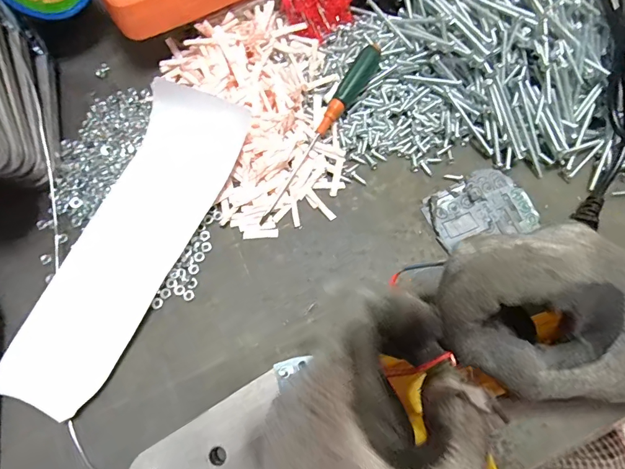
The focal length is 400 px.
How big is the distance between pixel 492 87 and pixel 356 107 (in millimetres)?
96

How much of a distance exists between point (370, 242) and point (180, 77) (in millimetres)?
186

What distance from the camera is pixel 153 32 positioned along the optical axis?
284mm

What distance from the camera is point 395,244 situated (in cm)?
28.0

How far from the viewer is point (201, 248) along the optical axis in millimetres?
271

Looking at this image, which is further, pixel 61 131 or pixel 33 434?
pixel 61 131

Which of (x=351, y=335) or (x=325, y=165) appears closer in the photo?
(x=351, y=335)

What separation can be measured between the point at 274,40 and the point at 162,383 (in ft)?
0.803

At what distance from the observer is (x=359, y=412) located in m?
0.135

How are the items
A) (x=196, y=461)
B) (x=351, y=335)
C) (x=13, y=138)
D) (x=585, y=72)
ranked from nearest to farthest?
(x=351, y=335), (x=196, y=461), (x=13, y=138), (x=585, y=72)

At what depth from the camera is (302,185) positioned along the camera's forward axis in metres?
0.283

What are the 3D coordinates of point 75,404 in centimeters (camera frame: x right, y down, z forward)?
(-13.7, 9.8, 23.3)

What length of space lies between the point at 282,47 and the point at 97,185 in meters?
0.164

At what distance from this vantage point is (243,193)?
280 millimetres

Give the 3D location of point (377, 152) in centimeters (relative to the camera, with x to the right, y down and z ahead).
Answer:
(4.8, -6.1, 29.8)

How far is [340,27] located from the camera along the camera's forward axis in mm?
308

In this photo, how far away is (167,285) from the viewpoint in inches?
10.28

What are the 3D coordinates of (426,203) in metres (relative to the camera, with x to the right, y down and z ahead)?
(0.081, -0.022, 0.288)

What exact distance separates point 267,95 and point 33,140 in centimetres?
15.7

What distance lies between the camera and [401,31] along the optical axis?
0.989 ft

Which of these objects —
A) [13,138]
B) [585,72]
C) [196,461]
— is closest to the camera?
[196,461]

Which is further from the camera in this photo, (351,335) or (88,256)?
(88,256)

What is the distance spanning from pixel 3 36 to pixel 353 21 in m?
0.236
